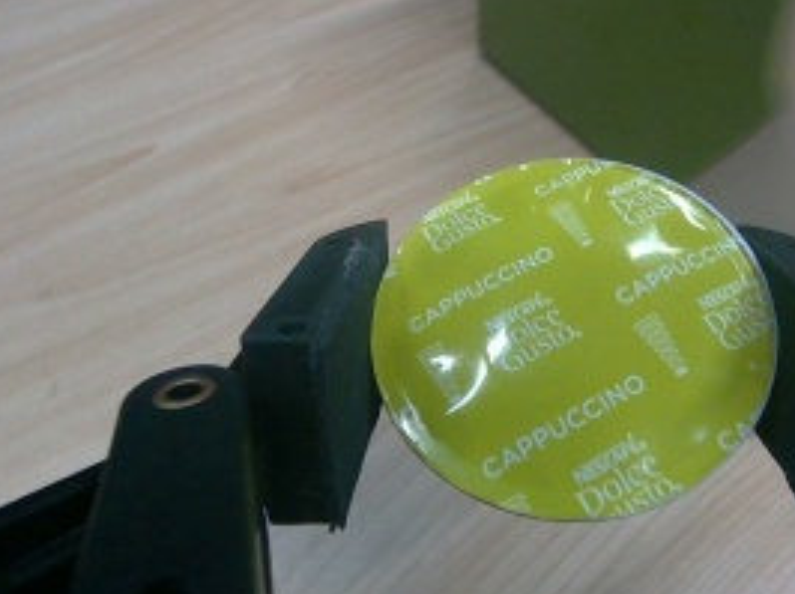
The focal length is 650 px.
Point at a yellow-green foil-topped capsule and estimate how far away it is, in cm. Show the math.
Pixel: (575, 323)
Opposite edges: (375, 338), (775, 338)
Size in the image = 775 - 375 = 400 px
Actual size ~ 4.9 cm
Depth = focal length * actual size / size in the image = 650 * 4.9 / 400 = 8.0 cm
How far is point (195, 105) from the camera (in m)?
0.282
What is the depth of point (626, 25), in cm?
21.6
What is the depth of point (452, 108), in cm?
28.5
